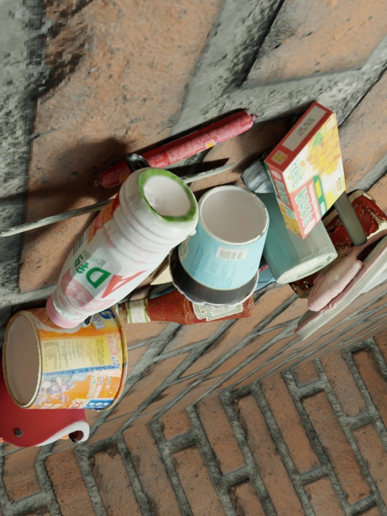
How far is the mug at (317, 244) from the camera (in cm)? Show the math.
Edges: (261, 200), (372, 200)
True size ~ 13.2 cm
Apparent size = 372 - 261 = 111 px
Focal length ~ 660 px
Depth = focal length * true size / apparent size = 660 * 13.2 / 111 = 78.5 cm
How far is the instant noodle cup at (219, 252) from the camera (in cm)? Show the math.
Edges: (221, 185), (220, 305)
True size ~ 13.4 cm
Apparent size = sqrt((221 - 220)**2 + (305 - 185)**2) = 120 px
Depth = focal length * true size / apparent size = 660 * 13.4 / 120 = 73.7 cm
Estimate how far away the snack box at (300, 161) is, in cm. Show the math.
Edges: (318, 102), (302, 238)
True size ~ 13.9 cm
Apparent size = sqrt((318 - 302)**2 + (238 - 102)**2) = 137 px
Depth = focal length * true size / apparent size = 660 * 13.9 / 137 = 67.0 cm
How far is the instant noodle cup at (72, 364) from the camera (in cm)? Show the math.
Edges: (2, 358), (127, 358)
True size ~ 16.0 cm
Apparent size = 127 - 2 = 125 px
Depth = focal length * true size / apparent size = 660 * 16.0 / 125 = 84.5 cm
